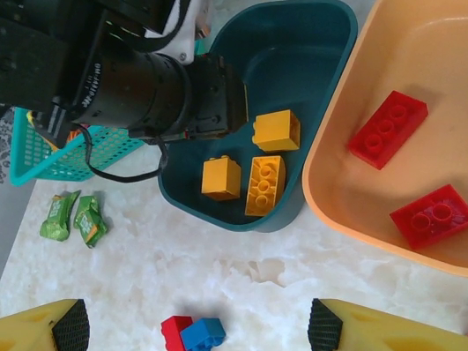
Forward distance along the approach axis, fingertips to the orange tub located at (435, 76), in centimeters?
Looks like 25.5cm.
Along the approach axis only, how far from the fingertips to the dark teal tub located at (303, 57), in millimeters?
Estimated 359mm.
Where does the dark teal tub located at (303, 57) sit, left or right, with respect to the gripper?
For the dark teal tub located at (303, 57), it's right.
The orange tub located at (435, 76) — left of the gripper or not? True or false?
False.
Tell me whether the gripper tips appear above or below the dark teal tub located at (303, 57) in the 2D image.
The gripper tips appear below the dark teal tub located at (303, 57) in the 2D image.
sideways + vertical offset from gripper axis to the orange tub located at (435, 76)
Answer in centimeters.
The in-plane displacement from the gripper axis to the orange tub located at (435, 76) amounts to 21.7cm right and 2.6cm up.
